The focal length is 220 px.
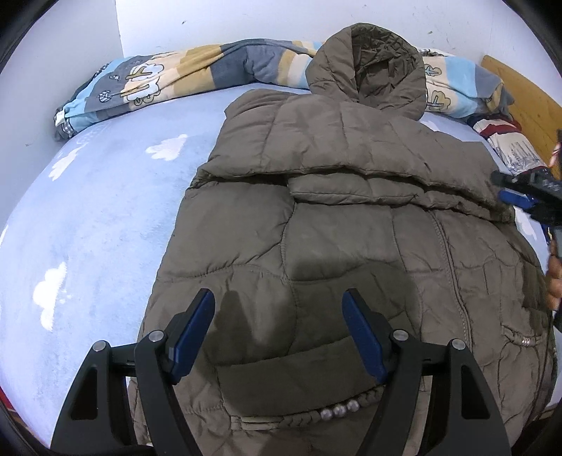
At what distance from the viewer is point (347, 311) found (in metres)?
0.102

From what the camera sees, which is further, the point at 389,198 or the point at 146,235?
the point at 146,235

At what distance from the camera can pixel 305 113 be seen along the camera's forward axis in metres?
0.203

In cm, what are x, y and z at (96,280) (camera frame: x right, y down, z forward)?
(-20.3, 5.0, 17.1)

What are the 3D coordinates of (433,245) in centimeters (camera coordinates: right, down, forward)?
(14.5, 0.9, 16.5)

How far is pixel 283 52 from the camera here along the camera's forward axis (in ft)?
1.341

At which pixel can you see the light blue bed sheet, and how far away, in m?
[98,218], 0.221 m

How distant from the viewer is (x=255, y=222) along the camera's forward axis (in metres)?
0.174

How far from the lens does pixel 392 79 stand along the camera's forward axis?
0.365 m

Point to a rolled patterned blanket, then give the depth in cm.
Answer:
(183, 81), 42.4 cm

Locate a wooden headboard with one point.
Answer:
(519, 94)

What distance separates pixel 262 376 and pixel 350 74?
447 mm

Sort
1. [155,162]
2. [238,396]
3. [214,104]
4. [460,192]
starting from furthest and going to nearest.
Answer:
1. [214,104]
2. [155,162]
3. [460,192]
4. [238,396]

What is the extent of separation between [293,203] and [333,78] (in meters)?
0.297

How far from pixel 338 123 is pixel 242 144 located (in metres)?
0.098

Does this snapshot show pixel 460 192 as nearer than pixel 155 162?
Yes

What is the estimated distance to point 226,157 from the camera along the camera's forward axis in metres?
0.182

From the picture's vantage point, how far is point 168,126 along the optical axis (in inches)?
14.13

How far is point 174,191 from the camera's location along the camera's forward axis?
242mm

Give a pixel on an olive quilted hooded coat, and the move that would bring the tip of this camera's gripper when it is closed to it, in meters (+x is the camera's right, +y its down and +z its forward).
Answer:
(334, 224), offset (0.045, -0.044, 0.042)

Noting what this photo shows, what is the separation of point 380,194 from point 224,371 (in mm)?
188
